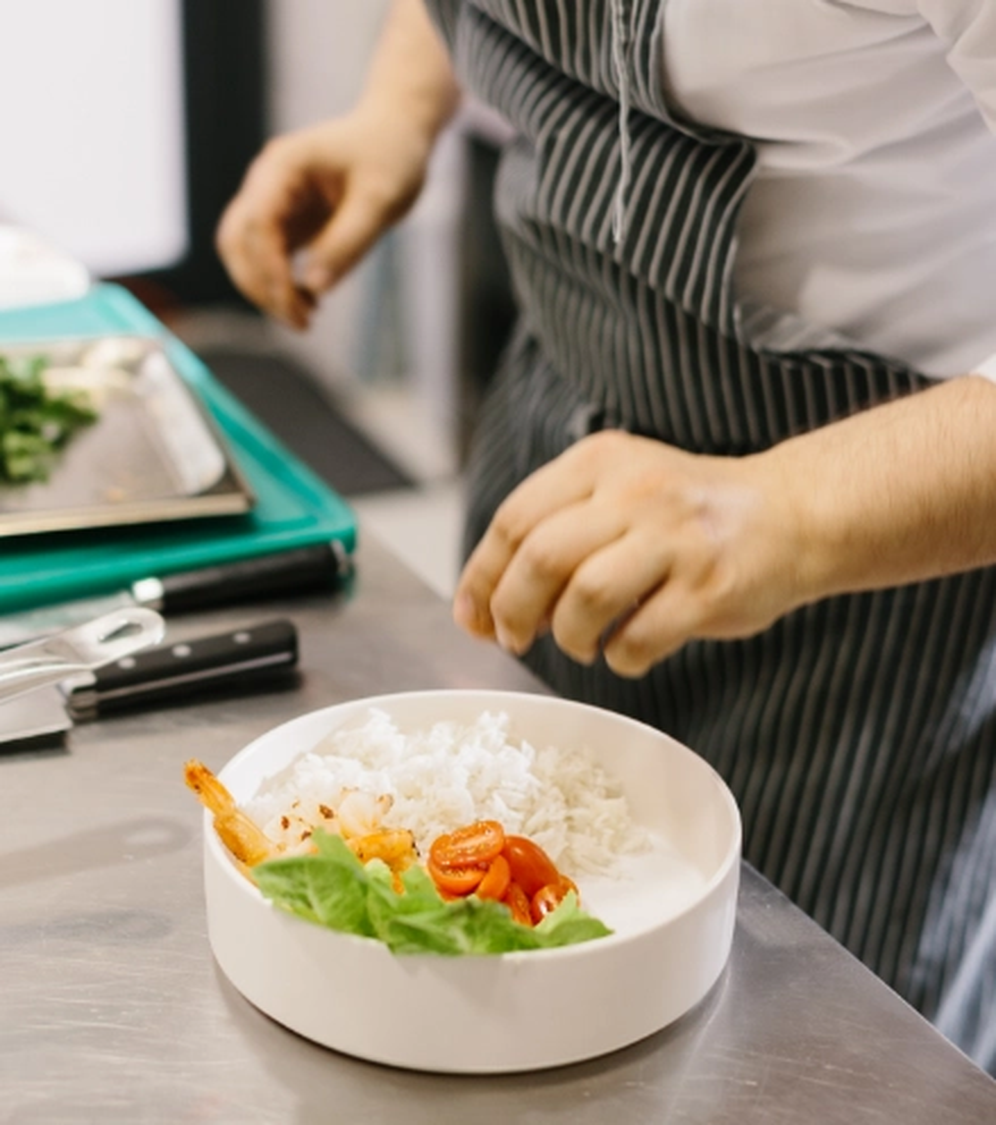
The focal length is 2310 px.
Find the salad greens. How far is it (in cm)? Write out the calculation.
Position in the image: (411, 908)
Opposite edges: (252, 872), (611, 931)
Span in the image = √((611 - 252)² + (931 - 872)²) = 364 px
Actual span ≈ 12.0 cm
Depth = focal length × actual span / span in the image = 2310 × 12.0 / 364 = 76.2 cm
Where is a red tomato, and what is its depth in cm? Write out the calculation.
Position in the image: (468, 844)
Opposite edges: (432, 858), (504, 835)
Span in the image = √((504 - 432)² + (858 - 835)²) = 76 px
Actual span ≈ 2.7 cm
Depth = focal length × actual span / span in the image = 2310 × 2.7 / 76 = 82.1 cm
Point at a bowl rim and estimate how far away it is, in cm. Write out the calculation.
Position in the image: (495, 956)
Opposite edges: (205, 810), (740, 847)
Span in the image = √((740 - 205)² + (847 - 810)²) = 536 px
Actual span ≈ 18.7 cm
Depth = focal length × actual span / span in the image = 2310 × 18.7 / 536 = 80.6 cm
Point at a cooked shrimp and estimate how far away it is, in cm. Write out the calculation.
Position in the image: (230, 817)
Opposite edges: (187, 763), (262, 860)
Span in the image = √((262 - 187)² + (860 - 763)²) = 123 px
Actual span ≈ 4.4 cm
Depth = focal length × actual span / span in the image = 2310 × 4.4 / 123 = 82.6 cm
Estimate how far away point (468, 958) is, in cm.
75.4
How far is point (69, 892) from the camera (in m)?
0.883
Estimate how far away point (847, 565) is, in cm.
86.6
